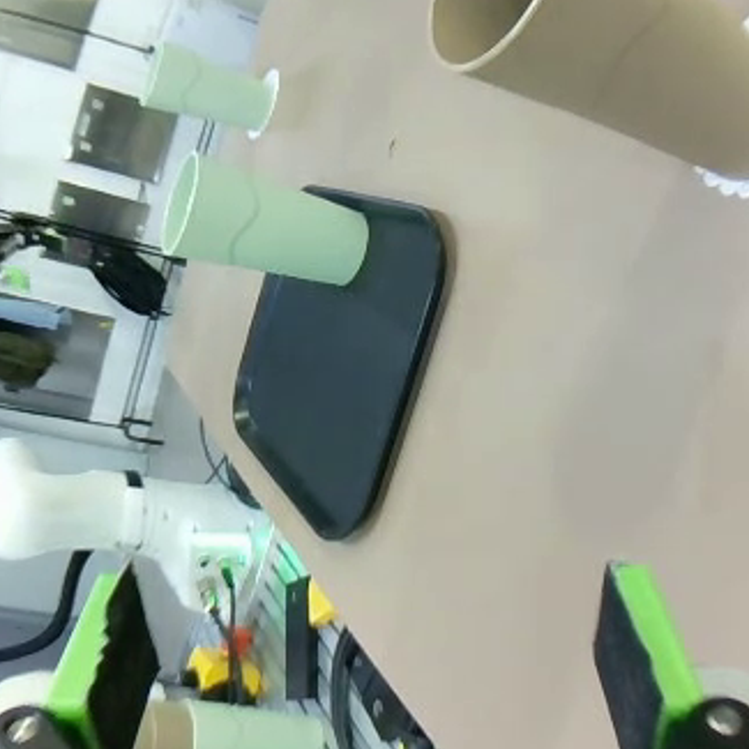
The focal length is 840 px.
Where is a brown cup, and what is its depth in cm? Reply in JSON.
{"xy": [607, 24], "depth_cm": 27.2}
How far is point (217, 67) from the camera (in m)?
1.006
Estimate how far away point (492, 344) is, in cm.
51.6
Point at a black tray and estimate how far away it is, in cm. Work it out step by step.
Location: (342, 360)
Edges: (291, 500), (382, 200)
Span in pixels = sqrt((382 - 291)^2 + (500 - 200)^2) = 313 px
Physical span ≈ 26.5 cm
Depth = focal length * physical span / span in pixels = 840 * 26.5 / 313 = 71.1 cm
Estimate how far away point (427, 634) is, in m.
0.512
